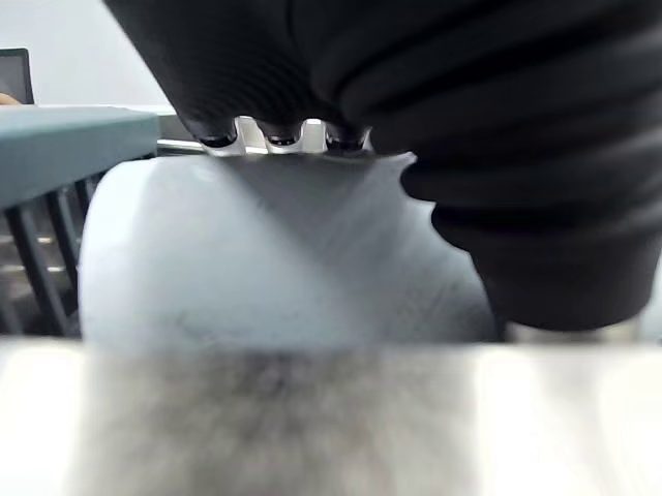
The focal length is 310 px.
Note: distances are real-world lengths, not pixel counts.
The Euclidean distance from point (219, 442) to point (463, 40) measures 0.10 metres.
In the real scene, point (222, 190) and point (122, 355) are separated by 0.06 metres, point to point.
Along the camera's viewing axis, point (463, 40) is 0.06 metres out.
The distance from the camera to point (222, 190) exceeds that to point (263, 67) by 0.04 metres.
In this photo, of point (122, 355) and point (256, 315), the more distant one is point (256, 315).
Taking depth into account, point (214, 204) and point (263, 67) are 0.05 metres apart.
